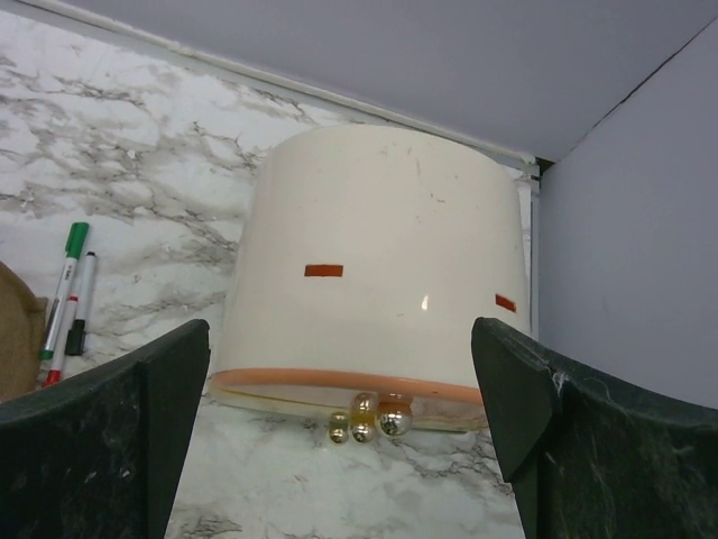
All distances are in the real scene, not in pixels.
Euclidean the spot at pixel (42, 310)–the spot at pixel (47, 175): 15.3 cm.
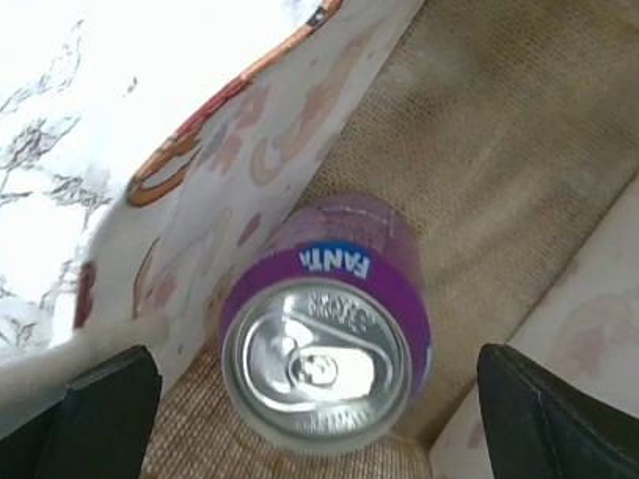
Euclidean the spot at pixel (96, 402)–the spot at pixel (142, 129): 18.9 cm.
